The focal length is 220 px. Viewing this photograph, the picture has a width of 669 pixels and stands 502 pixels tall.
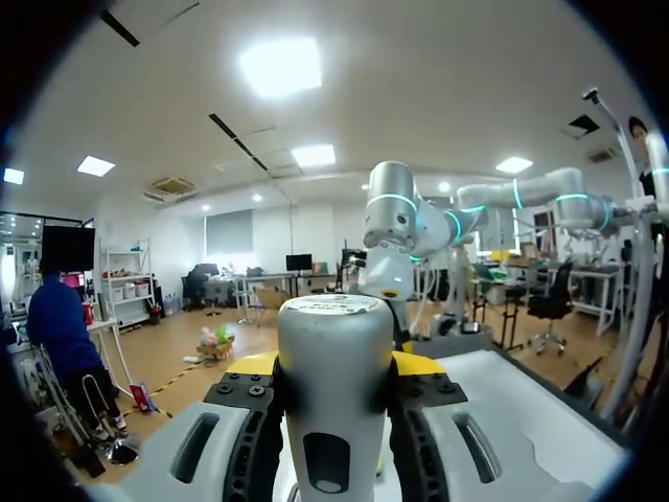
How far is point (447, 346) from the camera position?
0.65m

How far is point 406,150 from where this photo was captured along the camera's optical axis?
9.907 feet

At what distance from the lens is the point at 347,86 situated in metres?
1.61

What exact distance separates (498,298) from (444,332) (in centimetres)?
207.1

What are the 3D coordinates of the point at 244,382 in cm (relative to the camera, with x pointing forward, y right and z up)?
(7.1, -3.7, -4.8)

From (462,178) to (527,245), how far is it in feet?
6.13

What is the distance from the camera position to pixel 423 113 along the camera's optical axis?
2014 mm

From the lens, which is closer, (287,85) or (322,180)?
(287,85)

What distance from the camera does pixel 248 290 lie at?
179.17 inches

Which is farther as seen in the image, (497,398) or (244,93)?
(244,93)

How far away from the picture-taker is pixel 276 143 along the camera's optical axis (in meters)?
2.59

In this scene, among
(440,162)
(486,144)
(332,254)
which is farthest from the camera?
(332,254)

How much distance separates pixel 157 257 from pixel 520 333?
6.58m

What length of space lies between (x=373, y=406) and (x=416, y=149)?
3.55 meters

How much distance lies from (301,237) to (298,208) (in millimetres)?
708

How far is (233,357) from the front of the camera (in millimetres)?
2239

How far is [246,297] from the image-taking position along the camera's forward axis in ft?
14.28

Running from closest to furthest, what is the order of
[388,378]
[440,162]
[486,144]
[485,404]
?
[388,378]
[485,404]
[486,144]
[440,162]

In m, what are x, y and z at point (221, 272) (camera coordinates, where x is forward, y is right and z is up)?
(4.810, -2.878, -0.326)

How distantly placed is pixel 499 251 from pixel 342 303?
5.09 m

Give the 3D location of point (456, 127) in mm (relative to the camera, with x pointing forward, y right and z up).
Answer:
(2196, 1501, 1705)

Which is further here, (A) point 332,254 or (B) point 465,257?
(A) point 332,254

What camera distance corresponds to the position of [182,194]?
11.604ft
